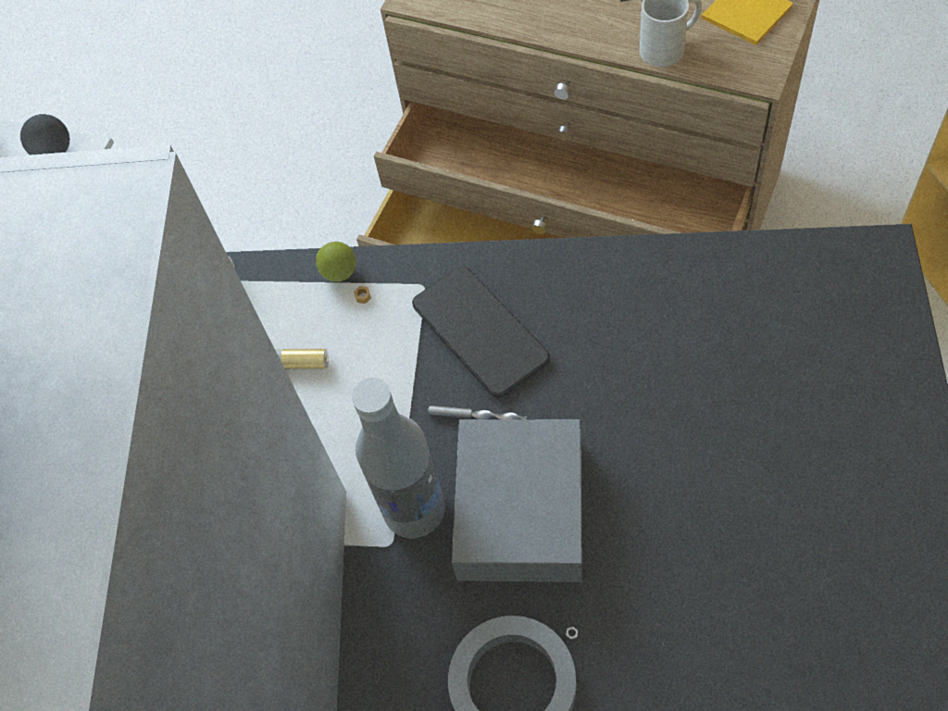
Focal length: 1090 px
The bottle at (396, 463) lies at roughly 88.8 centimetres from the camera.
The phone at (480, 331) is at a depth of 111.4 centimetres.
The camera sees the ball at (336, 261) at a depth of 113.8 centimetres.
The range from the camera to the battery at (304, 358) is 110.4 centimetres.
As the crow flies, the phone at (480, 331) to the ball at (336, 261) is 17.0 centimetres.
